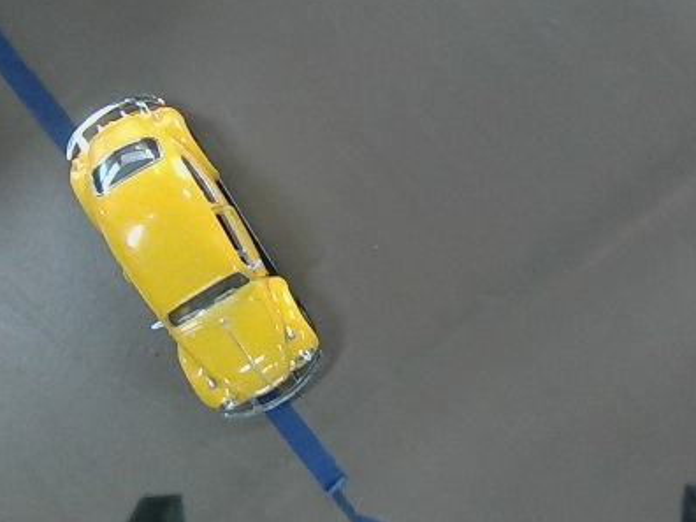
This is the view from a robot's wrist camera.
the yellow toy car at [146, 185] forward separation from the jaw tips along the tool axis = 124 millimetres
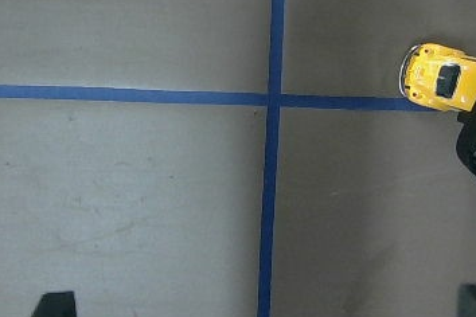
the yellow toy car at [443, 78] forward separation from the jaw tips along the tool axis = 292 millimetres
